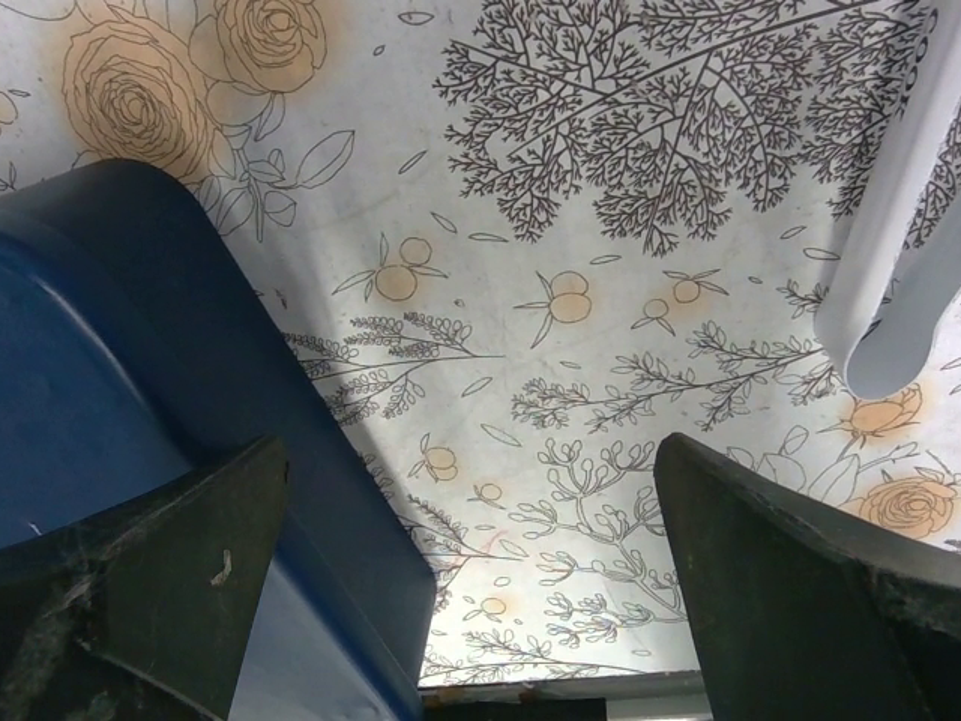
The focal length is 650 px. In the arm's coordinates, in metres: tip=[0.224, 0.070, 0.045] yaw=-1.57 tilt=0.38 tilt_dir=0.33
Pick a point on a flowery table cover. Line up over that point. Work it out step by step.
Flowery table cover: at (526, 188)
Where the gripper would land: (490, 359)
Error right in the picture: about 0.009 m
Error up in the picture: about 0.049 m
Picture right, in the arm's axes = (cos(yaw), sin(yaw)) = (cos(-1.57), sin(-1.57)) = (0.001, -1.000)
Picture up, in the arm's axes = (-sin(yaw), cos(yaw)) = (1.000, 0.001)
Move = error right * picture right + error up * picture up = 0.009 * (0.001, -1.000) + 0.049 * (1.000, 0.001) = (0.049, -0.009) m
Goal = tip + move = (0.224, 0.070) + (0.049, -0.009) = (0.273, 0.061) m
Length of the move = sqrt(0.049^2 + (-0.009)^2) = 0.050 m
Lined up already (within 0.02 m)? 0.050 >= 0.02, so no
